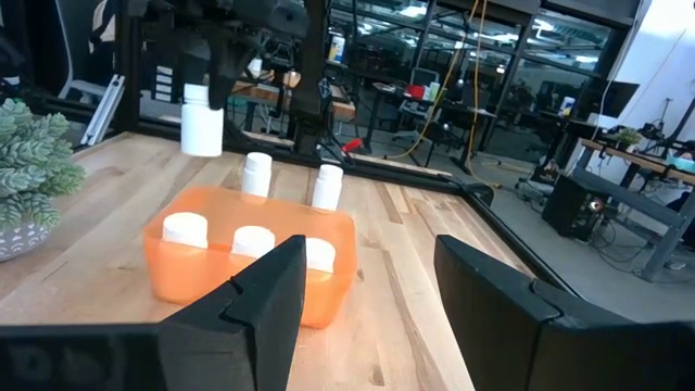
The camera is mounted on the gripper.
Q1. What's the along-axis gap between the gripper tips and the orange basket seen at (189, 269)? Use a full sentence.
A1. In the pointing direction, the distance still to close between the jaws and the orange basket seen at (189, 269) is 15.8 centimetres.

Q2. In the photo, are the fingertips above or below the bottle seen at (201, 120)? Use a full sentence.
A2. In the photo, the fingertips are below the bottle seen at (201, 120).

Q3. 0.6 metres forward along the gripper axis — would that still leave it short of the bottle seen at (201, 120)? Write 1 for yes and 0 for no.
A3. 0

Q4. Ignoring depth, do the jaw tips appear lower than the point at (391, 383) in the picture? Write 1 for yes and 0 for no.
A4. 0.

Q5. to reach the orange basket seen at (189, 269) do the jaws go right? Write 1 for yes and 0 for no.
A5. 0

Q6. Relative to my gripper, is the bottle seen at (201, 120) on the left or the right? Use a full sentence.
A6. With the gripper as reference, the bottle seen at (201, 120) sits to the left.

